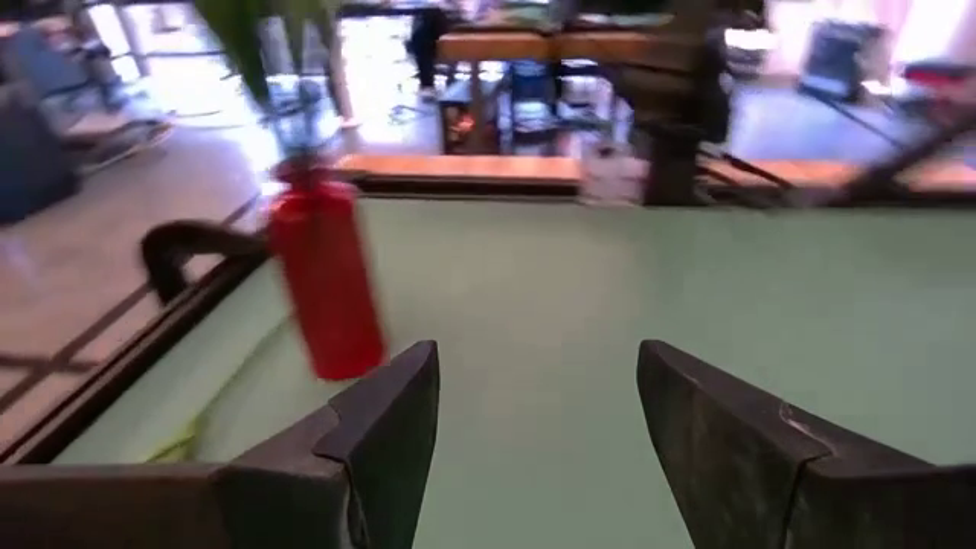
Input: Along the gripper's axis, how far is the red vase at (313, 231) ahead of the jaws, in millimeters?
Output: approximately 155 millimeters
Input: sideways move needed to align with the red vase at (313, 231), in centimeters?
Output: left 10.5 centimeters
